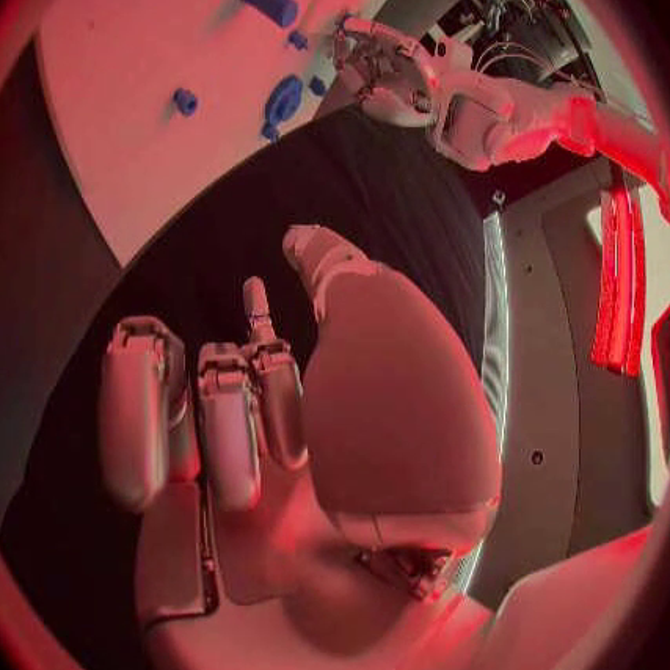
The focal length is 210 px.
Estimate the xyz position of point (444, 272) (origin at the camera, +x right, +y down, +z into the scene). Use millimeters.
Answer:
(829, -366, 1459)

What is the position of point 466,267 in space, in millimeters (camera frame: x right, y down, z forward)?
(1270, -499, 1790)

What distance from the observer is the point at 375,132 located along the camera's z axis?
113.3cm

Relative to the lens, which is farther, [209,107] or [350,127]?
[350,127]

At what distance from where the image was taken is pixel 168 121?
9.1cm

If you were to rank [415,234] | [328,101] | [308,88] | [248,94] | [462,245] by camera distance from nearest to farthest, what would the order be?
[248,94] < [308,88] < [328,101] < [415,234] < [462,245]

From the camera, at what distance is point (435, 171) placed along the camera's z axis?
162.0 centimetres

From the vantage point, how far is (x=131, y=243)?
0.455 feet

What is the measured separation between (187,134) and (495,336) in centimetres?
264.6

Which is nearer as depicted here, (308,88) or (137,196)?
(137,196)

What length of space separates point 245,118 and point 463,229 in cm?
230.1

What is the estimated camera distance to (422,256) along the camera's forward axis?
1.27m

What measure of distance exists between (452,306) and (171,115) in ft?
5.72

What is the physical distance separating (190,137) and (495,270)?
298.4 centimetres

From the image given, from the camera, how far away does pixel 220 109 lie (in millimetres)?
132

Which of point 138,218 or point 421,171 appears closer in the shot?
point 138,218

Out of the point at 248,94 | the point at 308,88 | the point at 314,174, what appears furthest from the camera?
the point at 314,174

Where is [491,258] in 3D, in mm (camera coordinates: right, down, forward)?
(2019, -752, 2244)

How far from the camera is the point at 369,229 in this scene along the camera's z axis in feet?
3.26

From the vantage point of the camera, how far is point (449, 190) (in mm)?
1764

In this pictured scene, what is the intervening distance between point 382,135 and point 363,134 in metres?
0.22

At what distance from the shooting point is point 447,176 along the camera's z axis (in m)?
1.81

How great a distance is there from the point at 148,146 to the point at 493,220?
351.2 cm
